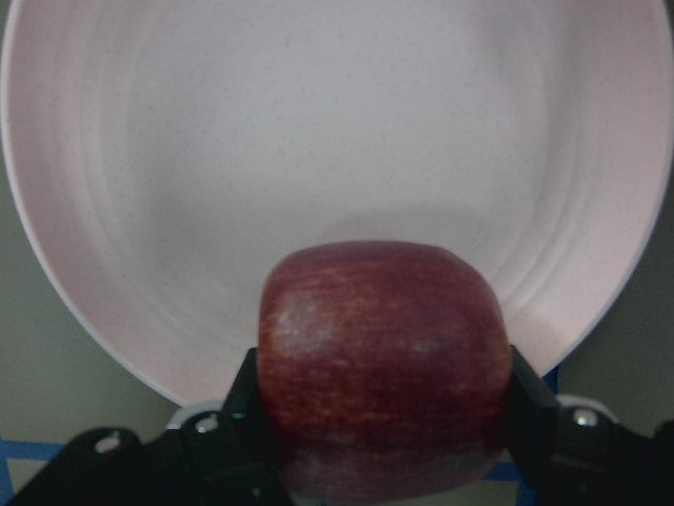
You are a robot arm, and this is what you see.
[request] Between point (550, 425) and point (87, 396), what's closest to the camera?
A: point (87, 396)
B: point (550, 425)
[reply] B: point (550, 425)
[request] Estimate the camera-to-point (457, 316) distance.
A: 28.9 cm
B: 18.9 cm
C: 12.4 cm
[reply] C: 12.4 cm
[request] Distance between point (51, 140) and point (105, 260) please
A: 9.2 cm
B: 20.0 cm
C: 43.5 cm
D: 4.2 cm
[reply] D: 4.2 cm
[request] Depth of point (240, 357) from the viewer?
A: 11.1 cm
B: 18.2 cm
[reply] B: 18.2 cm
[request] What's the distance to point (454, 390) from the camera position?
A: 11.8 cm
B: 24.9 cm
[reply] A: 11.8 cm
